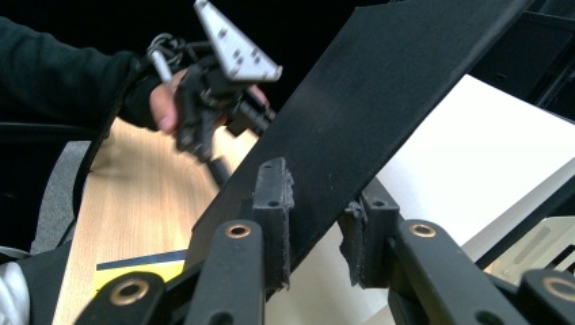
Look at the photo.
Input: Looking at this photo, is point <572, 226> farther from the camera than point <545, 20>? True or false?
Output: false
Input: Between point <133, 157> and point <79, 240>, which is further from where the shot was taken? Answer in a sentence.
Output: In terms of distance to the camera, between point <79, 240> and point <133, 157> the larger belongs to point <133, 157>.
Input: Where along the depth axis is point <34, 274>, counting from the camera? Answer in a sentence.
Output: The distance from the camera to point <34, 274> is 12.6 in.
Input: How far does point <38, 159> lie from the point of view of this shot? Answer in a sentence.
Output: Point <38, 159> sits 15.9 in from the camera.
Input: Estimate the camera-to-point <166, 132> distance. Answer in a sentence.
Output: Seen from the camera, point <166, 132> lies at a depth of 11.1 in.
